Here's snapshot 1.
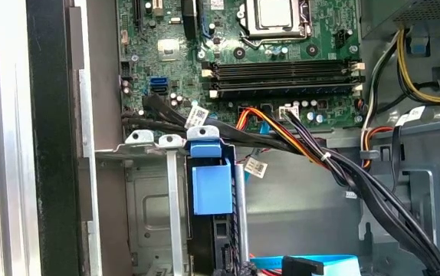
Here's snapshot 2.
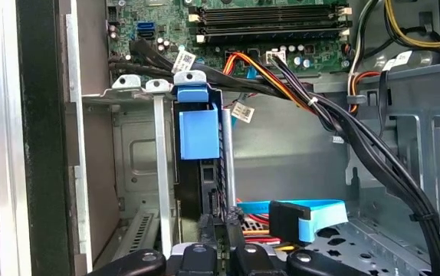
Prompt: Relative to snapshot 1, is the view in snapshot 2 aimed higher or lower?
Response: lower

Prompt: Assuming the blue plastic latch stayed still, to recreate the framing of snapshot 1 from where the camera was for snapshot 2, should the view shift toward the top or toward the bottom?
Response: toward the top

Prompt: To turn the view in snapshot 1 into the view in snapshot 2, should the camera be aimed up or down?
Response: down

